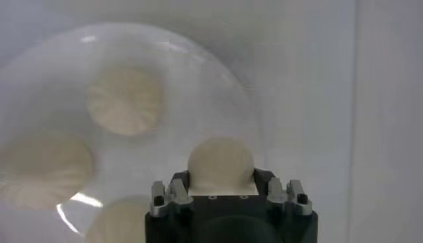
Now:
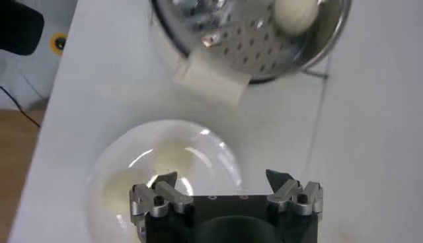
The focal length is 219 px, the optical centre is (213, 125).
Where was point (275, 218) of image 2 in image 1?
on the gripper
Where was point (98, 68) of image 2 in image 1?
out of view
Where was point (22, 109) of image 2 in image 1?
out of view
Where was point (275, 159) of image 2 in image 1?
[302, 79]
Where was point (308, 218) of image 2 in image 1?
on the gripper
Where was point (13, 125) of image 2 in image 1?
out of view
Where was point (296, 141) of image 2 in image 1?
[330, 47]
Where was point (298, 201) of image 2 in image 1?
on the gripper
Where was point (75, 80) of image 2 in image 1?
out of view
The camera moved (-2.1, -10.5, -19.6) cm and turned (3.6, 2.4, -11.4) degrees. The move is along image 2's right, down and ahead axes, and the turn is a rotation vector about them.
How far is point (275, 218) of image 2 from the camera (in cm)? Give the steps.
In image 1: it moves with the camera, so can't triangulate
Estimated depth ≈ 14.2 cm
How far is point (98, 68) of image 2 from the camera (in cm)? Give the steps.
In image 1: out of view, so can't triangulate
Estimated depth ≈ 41.2 cm
